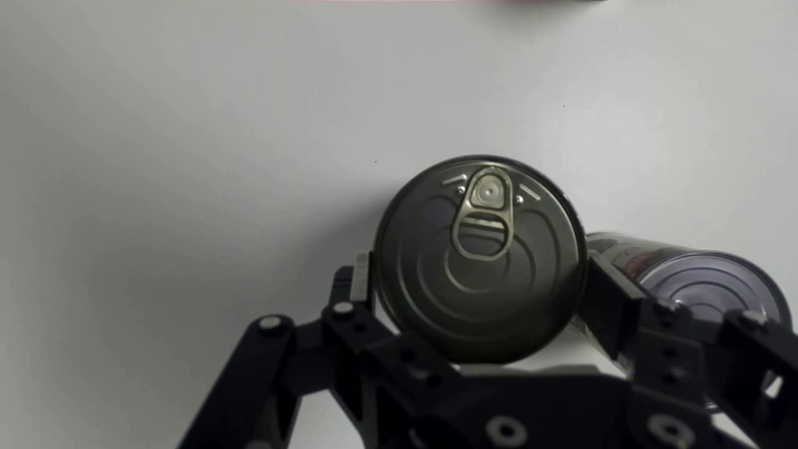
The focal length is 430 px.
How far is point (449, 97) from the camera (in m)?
0.29
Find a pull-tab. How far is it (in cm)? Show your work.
Location: (486, 206)
Endpoints: (476, 259), (496, 167)
Span in pixels = √((496 − 476)² + (259 − 167)²) = 94 px
Physical span ≈ 3.3 cm
Depth = focal length × physical span ÷ span in pixels = 430 × 3.3 ÷ 94 = 15.1 cm
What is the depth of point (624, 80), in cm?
28.3
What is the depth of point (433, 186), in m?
0.15
